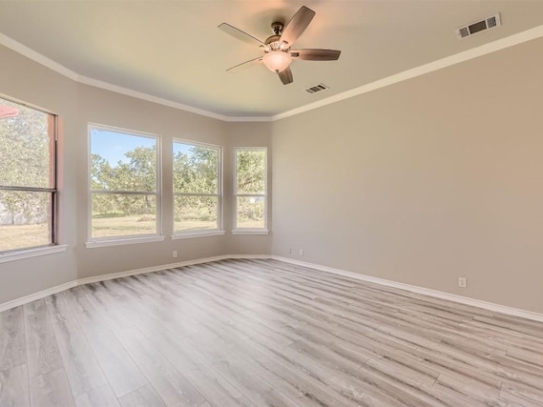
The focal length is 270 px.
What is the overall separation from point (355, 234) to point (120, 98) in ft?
14.8

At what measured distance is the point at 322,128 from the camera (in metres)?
5.04

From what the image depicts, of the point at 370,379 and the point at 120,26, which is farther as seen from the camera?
the point at 120,26

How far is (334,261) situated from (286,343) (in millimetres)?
2614

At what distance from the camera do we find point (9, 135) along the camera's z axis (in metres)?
3.19

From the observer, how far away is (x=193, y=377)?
1.94 metres

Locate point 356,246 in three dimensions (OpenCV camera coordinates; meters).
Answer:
(1.41, 0.72, 4.54)

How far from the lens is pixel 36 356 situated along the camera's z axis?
2.15 m

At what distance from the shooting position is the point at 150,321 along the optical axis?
2.82 meters

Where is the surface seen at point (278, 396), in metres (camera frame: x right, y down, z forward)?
(0.04, 1.26, 1.77)

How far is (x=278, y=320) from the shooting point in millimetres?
2894

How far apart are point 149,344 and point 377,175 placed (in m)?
3.74

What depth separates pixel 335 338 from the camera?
2.52 meters

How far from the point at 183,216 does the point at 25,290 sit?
2580mm

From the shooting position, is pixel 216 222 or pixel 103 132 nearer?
pixel 103 132

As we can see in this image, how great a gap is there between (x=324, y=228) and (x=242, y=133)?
274 centimetres

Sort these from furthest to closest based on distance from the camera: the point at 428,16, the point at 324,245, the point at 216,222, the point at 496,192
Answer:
the point at 216,222
the point at 324,245
the point at 496,192
the point at 428,16

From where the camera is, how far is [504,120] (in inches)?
125

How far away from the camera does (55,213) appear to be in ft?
12.3

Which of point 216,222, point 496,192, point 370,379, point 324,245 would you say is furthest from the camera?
point 216,222

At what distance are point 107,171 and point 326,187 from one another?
147 inches

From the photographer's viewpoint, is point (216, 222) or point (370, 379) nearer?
point (370, 379)

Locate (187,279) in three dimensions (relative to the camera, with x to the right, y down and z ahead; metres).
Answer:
(-1.36, 1.23, 4.34)
